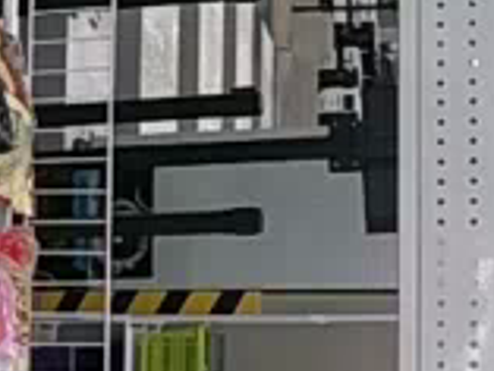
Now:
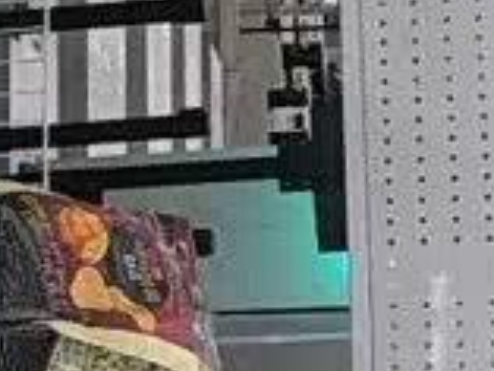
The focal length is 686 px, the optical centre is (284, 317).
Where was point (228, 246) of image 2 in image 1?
[276, 225]
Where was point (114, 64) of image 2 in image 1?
[167, 43]
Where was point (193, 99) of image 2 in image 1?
[244, 77]
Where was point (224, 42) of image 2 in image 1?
[277, 20]
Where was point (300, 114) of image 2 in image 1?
[350, 95]
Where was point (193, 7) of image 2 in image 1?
out of view
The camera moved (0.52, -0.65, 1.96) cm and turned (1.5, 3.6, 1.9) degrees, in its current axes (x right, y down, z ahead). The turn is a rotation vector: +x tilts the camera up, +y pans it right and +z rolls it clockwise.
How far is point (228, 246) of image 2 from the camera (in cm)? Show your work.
Match in image 1: (276, 225)
Lens distortion: small
Without the rotation = (276, 225) rotated by (-1.5, -3.6, -1.9) degrees = (230, 244)
Shift in x = 230 - 228 = 2 px, too small to triangulate
Depth ≈ 224.4 cm
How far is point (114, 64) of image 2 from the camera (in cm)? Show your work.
Match in image 1: (167, 43)
Lens distortion: small
Without the rotation = (167, 43) rotated by (-1.5, -3.6, -1.9) degrees = (115, 65)
Shift in x = 115 - 114 = 1 px, too small to triangulate
Depth ≈ 383.2 cm
